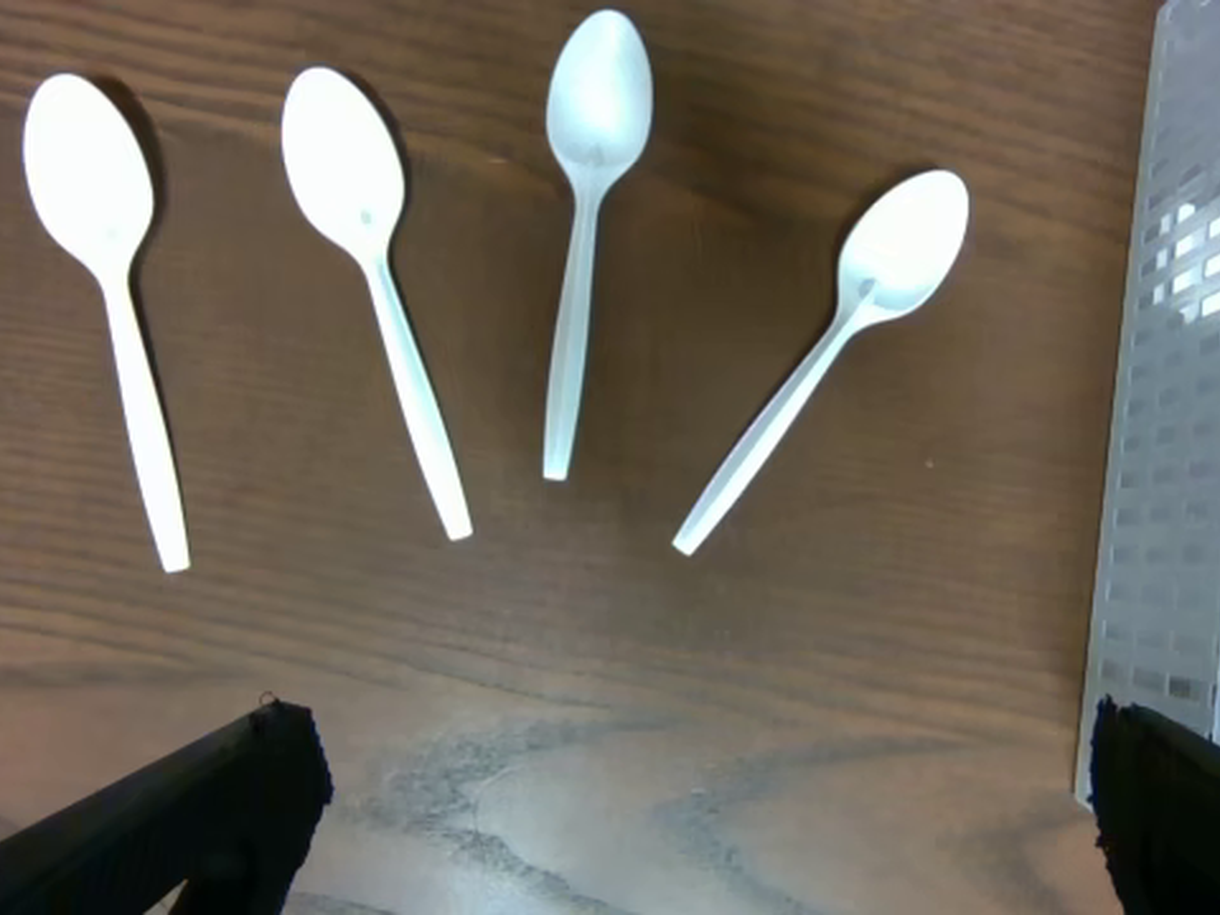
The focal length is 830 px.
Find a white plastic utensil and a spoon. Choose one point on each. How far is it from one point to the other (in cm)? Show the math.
White plastic utensil: pixel (344, 166), depth ≈ 28.8 cm
Spoon: pixel (903, 242), depth ≈ 30.4 cm
Gap in the image plane ≈ 20.1 cm
Depth gap = 30.4 − 28.8 = 1.6 cm
Total distance = √(gap in the image plane² + depth gap²) = √(20.1² + 1.6²) = 20.2 cm
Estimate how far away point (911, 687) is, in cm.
29.6
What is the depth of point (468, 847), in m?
0.28
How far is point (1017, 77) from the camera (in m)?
0.33
